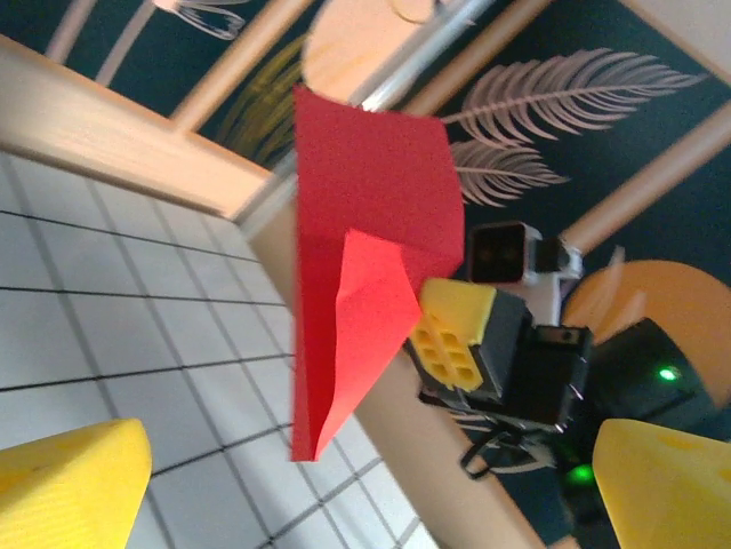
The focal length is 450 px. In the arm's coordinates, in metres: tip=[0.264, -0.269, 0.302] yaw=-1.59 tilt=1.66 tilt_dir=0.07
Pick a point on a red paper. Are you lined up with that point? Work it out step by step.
Red paper: at (379, 199)
Going straight down, the gripper lands: below the image
Error right in the image ≈ -0.012 m
Error up in the image ≈ 0.159 m
Image right, in the arm's axes = (cos(yaw), sin(yaw)) = (cos(-1.59), sin(-1.59)) = (-0.019, -1.000)
Image up, in the arm's axes = (-sin(yaw), cos(yaw)) = (1.000, -0.019)
Move = error right × image right + error up × image up = -0.012 × (-0.019, -1.000) + 0.159 × (1.000, -0.019) = (0.159, 0.009) m
New position = tip + move = (0.264, -0.269) + (0.159, 0.009) = (0.423, -0.260) m
Distance to move = √(0.159² + 0.009²) = 0.159 m
Lined up (within 0.02 m)? 0.159 ≥ 0.02, so no
